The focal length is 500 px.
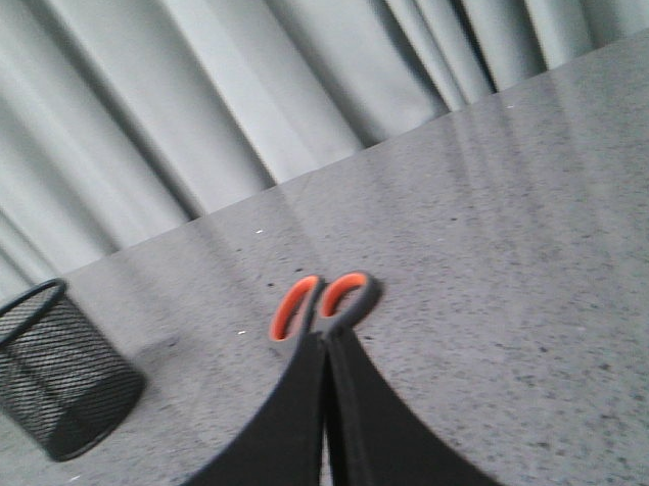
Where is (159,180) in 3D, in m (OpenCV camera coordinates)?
(-0.242, -0.093, 0.739)

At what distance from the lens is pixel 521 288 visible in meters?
0.269

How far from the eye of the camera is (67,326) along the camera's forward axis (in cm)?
35.0

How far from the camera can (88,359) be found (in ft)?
1.167

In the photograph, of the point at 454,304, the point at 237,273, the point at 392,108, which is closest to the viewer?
the point at 454,304

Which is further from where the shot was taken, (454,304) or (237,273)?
(237,273)

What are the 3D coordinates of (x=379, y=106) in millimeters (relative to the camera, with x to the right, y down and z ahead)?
(72, -177, 645)

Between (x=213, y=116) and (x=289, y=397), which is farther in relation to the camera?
(x=213, y=116)

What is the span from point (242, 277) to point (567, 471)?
13.19 inches

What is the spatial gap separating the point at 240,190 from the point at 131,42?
8.98 inches

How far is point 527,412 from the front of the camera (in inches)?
8.12

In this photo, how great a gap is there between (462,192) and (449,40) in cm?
25.6

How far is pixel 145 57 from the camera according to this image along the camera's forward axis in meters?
0.631

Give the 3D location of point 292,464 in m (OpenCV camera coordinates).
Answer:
(-0.004, 0.028, 0.065)

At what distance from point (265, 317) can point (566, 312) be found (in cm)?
21.6

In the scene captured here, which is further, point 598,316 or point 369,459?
point 598,316

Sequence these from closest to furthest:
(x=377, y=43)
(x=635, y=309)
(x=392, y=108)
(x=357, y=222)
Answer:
(x=635, y=309)
(x=357, y=222)
(x=377, y=43)
(x=392, y=108)

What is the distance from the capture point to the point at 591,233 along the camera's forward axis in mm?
279

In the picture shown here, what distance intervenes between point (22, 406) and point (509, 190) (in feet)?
1.196

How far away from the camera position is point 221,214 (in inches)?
27.00

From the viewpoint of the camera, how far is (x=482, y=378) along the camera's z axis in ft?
0.762

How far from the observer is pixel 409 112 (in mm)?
642

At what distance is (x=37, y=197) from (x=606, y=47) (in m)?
0.782
